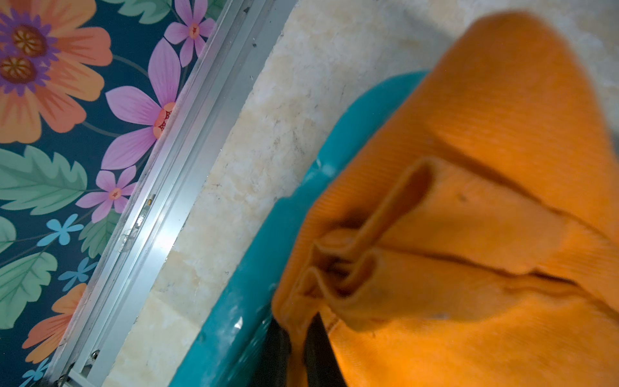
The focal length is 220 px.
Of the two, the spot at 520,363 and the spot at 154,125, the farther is the spot at 154,125.
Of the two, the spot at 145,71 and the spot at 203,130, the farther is the spot at 203,130.
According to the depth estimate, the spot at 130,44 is 170 millimeters from the camera.
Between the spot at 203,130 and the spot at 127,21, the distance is 93 millimeters.
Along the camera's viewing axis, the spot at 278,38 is 178 millimeters out.
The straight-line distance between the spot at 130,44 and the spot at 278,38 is 116 millimeters.
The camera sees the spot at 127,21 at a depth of 161 millimeters.
